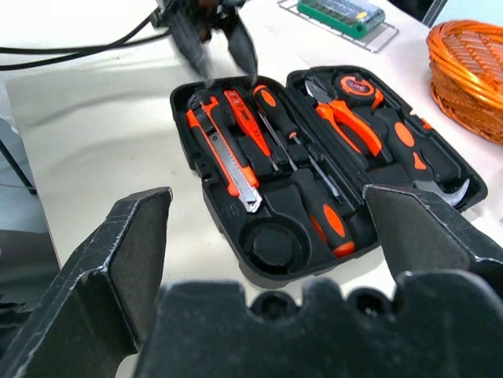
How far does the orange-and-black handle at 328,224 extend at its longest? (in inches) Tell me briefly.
The longest visible dimension of the orange-and-black handle at 328,224 is 4 in.
